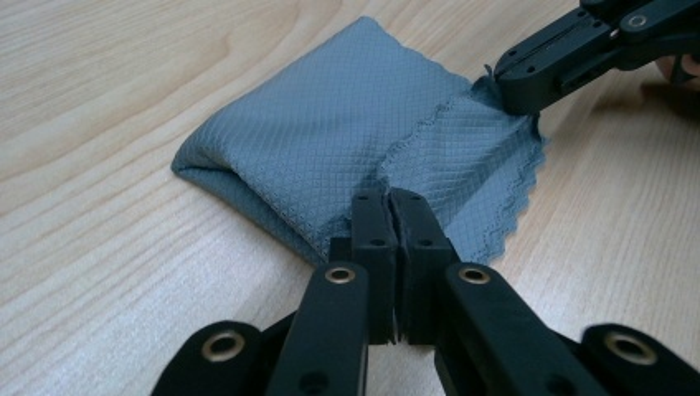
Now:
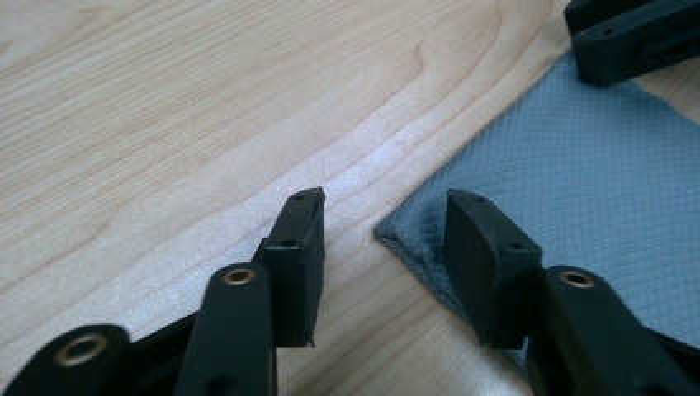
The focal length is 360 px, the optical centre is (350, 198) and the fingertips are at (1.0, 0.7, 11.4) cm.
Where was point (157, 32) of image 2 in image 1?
out of view
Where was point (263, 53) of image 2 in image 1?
[79, 49]
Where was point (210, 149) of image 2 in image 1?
[19, 124]
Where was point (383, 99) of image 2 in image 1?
[191, 76]
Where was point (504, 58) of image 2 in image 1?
[299, 41]
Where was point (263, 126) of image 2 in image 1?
[75, 104]
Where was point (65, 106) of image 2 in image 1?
out of view
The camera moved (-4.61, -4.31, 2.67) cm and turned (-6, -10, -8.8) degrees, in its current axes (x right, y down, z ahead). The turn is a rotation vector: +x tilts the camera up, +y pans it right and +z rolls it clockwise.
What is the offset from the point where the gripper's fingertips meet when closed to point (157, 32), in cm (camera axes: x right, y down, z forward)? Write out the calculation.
Same point in image 1: out of view, so can't triangulate
Estimated depth ≈ 14.7 cm
Right of the camera ≈ -8.0 cm
Down from the camera ≈ -6.9 cm
From the fingertips = (right, down, depth) − fingertips = (-8.0, -6.9, 14.7) − (1.0, 0.7, 11.4) = (-9.0, -7.6, 3.3) cm
Between the fingers? no
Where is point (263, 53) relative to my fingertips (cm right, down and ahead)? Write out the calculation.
Same point in image 1: (79, 49)
Lens distortion: small
Corrected for the turn = (79, 49) rotated by (6, 10, 8.8) degrees = (182, -13)
Disparity in x = 182 − 263 = -81 px
Pixels from centre = 182 − 350 = -168 px
Depth = (focal length × move right − pixels from centre × move ahead) / disparity = (360 × (-4.61) − (-168) × 2.67) / (-81) = (-1659.6 − (-448.56)) / (-81) = -1211.04 / (-81) = 15.0 cm
Right of the camera = (x − centre x) × depth / focal length = (263 − 350) × 15.0 / 360 = -3.6 cm
Down from the camera = (y − centre y) × depth / focal length = (53 − 198) × 15.0 / 360 = -6.0 cm
From the fingertips = (right, down, depth) − fingertips = (-3.6, -6.0, 15.0) − (1.0, 0.7, 11.4) = (-4.6, -6.7, 3.6) cm
Between the fingers? no
